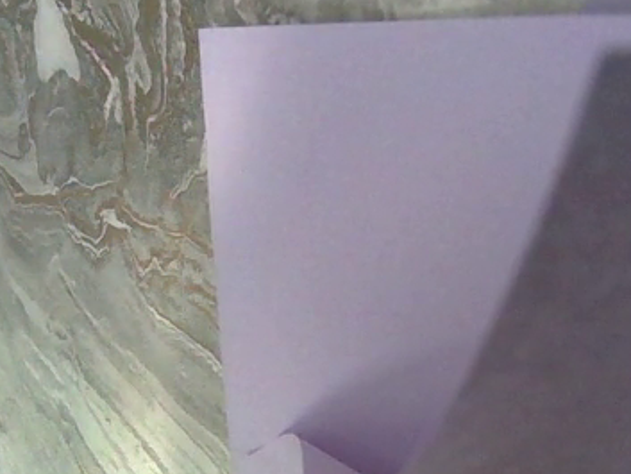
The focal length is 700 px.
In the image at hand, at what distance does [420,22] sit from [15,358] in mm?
189

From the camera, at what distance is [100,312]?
0.495 feet

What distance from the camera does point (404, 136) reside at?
2.86 inches

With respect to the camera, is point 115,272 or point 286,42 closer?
point 286,42

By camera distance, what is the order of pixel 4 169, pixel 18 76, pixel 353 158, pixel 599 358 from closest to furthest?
pixel 599 358 < pixel 353 158 < pixel 18 76 < pixel 4 169

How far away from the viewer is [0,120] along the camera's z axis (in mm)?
177

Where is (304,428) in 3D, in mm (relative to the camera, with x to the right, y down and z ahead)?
(-2, 27, 96)

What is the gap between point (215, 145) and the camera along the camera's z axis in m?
0.10

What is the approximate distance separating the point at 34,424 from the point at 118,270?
10.4 centimetres

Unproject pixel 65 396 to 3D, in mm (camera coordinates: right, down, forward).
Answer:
(-66, 42, 183)

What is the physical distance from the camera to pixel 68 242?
6.20 inches

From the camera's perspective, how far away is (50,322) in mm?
179

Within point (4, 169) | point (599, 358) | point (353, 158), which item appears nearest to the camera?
point (599, 358)

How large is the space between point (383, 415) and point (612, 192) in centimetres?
4.0

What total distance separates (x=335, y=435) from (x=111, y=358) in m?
0.08

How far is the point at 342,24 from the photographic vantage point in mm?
77

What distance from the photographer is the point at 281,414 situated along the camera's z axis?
10.0 centimetres

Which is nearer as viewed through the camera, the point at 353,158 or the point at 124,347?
the point at 353,158

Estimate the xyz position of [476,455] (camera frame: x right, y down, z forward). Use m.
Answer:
(0.017, 0.023, 0.071)

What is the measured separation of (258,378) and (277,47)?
0.05m

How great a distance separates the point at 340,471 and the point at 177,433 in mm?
51

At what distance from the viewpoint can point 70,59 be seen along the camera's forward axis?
136 millimetres

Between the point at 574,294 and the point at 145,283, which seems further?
the point at 145,283
